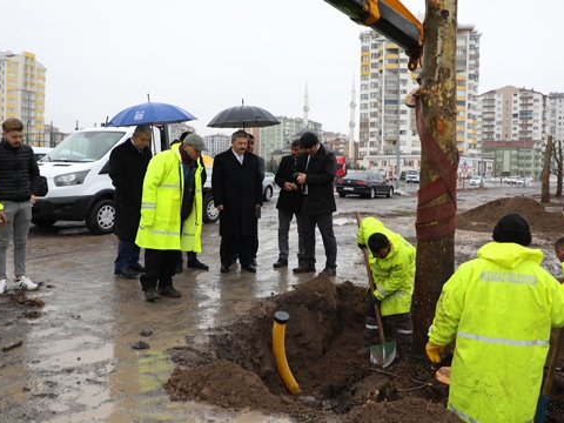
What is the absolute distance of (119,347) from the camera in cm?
439

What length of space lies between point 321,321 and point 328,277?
691 millimetres

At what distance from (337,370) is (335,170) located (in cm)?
296

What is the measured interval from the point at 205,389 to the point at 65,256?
5.76 meters

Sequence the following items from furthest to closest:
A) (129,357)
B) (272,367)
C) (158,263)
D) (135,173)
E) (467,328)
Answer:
(135,173) → (158,263) → (272,367) → (129,357) → (467,328)

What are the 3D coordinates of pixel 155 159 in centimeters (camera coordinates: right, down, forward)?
(-133, -55, 590)

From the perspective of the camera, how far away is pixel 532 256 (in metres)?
3.12

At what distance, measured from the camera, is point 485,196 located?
34.5 metres

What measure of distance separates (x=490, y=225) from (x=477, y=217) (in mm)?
2260

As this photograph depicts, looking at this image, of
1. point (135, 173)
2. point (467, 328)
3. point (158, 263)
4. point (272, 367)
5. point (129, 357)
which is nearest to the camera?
point (467, 328)

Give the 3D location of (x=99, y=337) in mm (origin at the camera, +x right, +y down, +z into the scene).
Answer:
(-1503, 1039, 4609)

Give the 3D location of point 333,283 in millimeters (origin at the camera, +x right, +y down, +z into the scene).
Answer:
(600, 849, 6612)

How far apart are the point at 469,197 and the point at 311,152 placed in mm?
27452

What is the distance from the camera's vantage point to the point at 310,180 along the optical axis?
7.34 meters

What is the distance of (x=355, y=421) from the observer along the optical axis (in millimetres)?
3083

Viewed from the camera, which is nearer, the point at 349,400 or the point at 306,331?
the point at 349,400

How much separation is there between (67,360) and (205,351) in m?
1.01

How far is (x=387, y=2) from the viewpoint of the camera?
4.02 metres

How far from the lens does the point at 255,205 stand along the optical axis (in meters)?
7.65

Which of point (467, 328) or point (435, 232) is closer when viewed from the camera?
point (467, 328)

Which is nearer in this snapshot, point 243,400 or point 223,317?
point 243,400

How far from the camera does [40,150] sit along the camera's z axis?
56.3 ft

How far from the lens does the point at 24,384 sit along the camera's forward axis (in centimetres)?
360
